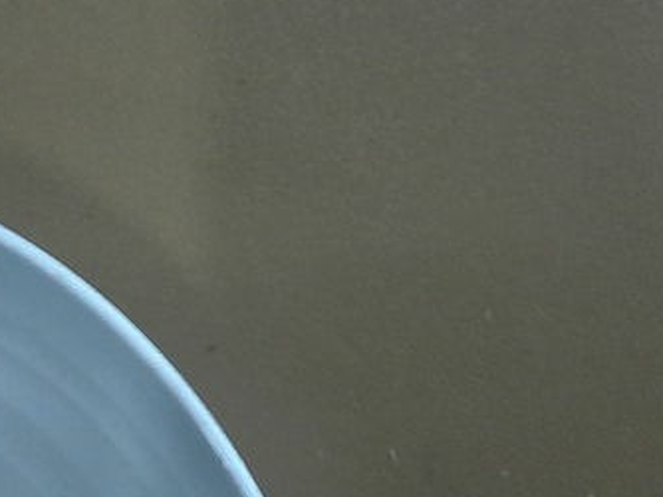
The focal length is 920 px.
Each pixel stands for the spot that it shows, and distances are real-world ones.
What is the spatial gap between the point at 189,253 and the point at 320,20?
5.2cm

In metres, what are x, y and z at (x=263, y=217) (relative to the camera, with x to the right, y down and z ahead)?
(-0.013, -0.006, 0.176)

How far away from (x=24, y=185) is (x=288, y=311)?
5.9 centimetres

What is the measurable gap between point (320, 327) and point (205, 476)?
37 millimetres

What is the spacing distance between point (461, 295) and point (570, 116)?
1.53 inches

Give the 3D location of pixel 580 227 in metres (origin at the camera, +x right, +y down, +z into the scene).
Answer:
(0.045, -0.004, 0.171)

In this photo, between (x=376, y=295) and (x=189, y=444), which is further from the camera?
(x=376, y=295)

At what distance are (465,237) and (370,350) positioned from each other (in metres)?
0.027

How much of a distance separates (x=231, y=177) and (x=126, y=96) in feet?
0.089

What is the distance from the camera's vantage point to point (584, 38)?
0.574 ft

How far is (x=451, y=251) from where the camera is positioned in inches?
6.79

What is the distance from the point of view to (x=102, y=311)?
15.1 centimetres

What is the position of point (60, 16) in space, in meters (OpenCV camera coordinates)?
(-0.055, -0.047, 0.182)

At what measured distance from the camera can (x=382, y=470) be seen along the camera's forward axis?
169mm

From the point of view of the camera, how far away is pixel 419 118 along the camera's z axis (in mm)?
176

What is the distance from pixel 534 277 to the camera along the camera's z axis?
17.1cm

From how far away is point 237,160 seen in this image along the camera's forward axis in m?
0.177

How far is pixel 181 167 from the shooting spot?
178 millimetres

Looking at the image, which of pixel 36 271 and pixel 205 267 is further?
pixel 205 267

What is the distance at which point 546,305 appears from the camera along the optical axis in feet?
0.559
